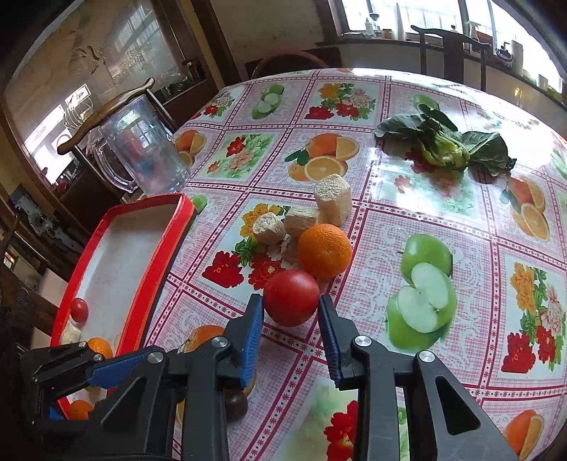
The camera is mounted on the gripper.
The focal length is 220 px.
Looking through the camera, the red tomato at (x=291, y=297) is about 0.112 m away.
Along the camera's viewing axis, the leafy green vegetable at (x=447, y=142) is 0.153 m out.
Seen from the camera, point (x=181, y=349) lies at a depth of 0.141 m.
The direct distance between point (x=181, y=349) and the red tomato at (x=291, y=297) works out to 0.106 m.
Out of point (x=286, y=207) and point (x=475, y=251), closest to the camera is point (x=475, y=251).
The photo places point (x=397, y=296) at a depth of 0.127 m.
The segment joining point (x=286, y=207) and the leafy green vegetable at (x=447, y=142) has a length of 0.174 m.
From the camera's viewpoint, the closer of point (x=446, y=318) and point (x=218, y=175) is point (x=446, y=318).
